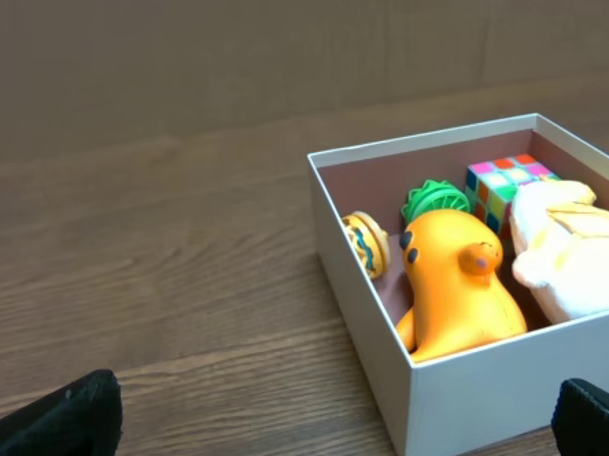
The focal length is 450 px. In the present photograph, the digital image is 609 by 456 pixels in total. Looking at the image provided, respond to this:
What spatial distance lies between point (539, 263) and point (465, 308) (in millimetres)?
58

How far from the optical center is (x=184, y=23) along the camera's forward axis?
0.52m

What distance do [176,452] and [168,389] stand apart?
0.04m

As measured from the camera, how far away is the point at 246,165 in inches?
20.04

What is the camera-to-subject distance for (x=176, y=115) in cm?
57.8

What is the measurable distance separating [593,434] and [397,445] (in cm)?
16.6

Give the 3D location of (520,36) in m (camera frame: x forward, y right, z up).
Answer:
(0.599, 0.301, 0.267)

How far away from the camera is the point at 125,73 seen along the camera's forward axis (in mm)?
537

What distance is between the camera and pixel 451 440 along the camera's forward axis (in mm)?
212

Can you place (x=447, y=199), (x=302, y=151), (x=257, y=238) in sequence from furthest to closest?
(x=302, y=151), (x=257, y=238), (x=447, y=199)

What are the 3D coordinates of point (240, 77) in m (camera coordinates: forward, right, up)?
(0.564, -0.078, 0.187)

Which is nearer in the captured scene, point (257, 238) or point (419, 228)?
point (419, 228)

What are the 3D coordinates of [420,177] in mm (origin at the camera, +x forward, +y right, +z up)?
(349, 92, 40)

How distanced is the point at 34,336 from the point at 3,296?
0.213ft

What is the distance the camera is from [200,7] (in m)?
0.51

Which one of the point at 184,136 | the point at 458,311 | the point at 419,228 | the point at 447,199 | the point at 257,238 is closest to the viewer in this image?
the point at 458,311

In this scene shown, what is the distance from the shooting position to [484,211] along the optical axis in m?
0.34

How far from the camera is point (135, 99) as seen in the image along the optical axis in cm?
55.6

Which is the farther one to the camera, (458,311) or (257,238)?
(257,238)

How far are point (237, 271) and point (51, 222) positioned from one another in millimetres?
216

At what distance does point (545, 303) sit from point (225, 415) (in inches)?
7.78

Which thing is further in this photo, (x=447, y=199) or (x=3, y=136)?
(x=3, y=136)

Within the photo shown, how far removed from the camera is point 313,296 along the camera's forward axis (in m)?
0.33
